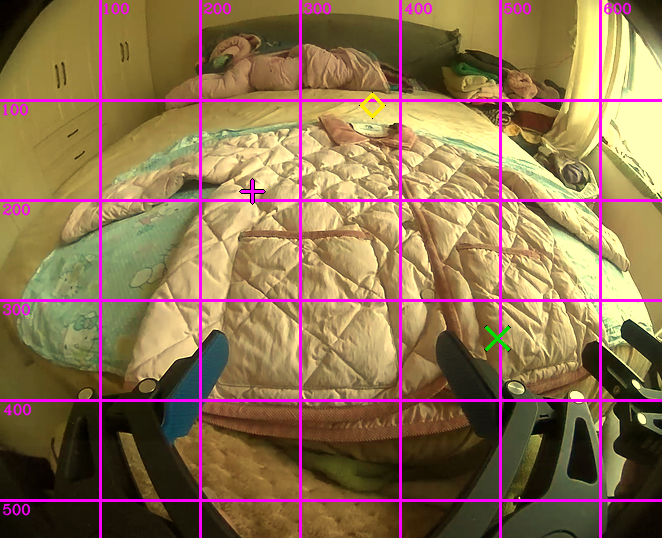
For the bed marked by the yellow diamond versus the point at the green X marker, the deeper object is the bed marked by the yellow diamond.
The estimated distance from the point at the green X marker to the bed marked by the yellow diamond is 101.5 cm.
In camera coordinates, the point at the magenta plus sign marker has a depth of 33.7 cm.
